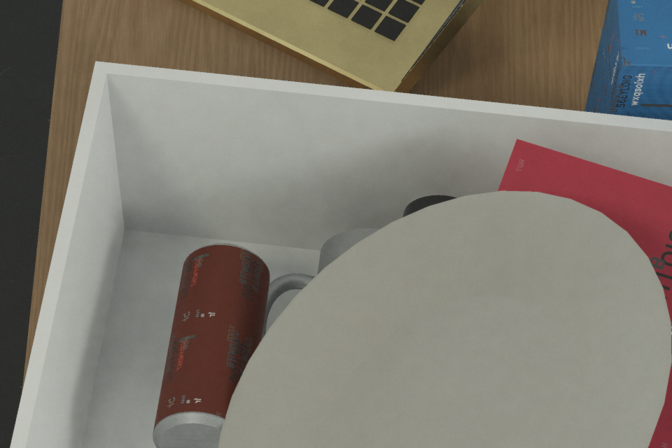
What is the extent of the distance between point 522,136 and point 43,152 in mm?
1183

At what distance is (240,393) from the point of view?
3.679ft

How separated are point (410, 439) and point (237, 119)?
0.241 metres

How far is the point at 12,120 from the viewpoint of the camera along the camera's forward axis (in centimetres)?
229.8

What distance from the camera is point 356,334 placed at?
1.123 metres

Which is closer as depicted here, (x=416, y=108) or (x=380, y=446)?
(x=380, y=446)

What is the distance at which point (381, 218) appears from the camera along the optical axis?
1.266 metres

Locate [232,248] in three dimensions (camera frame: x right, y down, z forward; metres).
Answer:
(-0.062, 0.014, 1.194)

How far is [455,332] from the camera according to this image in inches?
42.95

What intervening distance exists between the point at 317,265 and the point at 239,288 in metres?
0.131

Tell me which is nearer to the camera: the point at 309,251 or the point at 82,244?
the point at 82,244

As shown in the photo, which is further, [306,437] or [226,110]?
[226,110]

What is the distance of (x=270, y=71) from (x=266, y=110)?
0.208 metres

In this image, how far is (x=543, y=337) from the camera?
3.464 feet

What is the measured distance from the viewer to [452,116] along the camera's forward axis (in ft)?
3.832

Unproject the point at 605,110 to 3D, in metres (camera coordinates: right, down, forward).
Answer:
(0.161, -0.068, 1.203)

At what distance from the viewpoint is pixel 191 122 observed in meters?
1.201

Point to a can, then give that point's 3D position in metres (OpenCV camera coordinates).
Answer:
(210, 343), at (-0.072, 0.068, 1.145)
